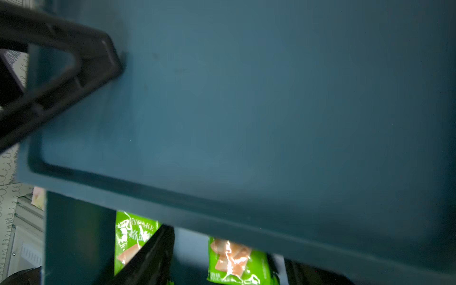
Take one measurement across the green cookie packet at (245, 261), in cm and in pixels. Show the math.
Actual size ≈ 4.0 cm
Opposite edges: (209, 260), (268, 262)
Apparent size = √((268 - 209)² + (262 - 260)²) = 59 px
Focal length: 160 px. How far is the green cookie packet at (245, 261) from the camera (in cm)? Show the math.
Depth = focal length · actual size / apparent size = 160 · 4.0 / 59 = 10.8 cm
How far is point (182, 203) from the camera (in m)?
0.06
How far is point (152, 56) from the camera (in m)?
0.07
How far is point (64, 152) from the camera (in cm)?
7.8
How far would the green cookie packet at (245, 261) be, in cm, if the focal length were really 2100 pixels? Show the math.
Depth = focal length · actual size / apparent size = 2100 · 4.0 / 59 = 142.4 cm
